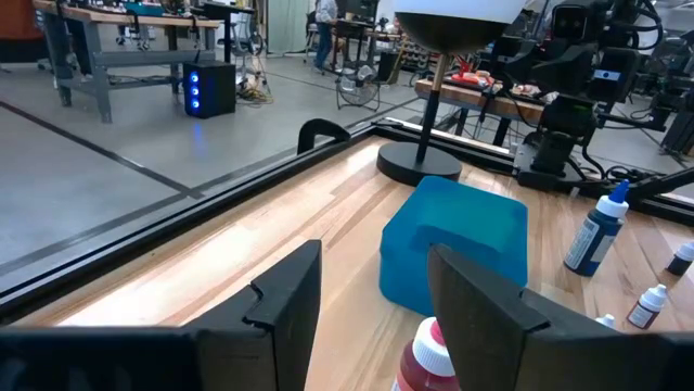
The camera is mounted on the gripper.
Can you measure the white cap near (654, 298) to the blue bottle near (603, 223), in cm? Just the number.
8.6
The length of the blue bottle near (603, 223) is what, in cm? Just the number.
11.9
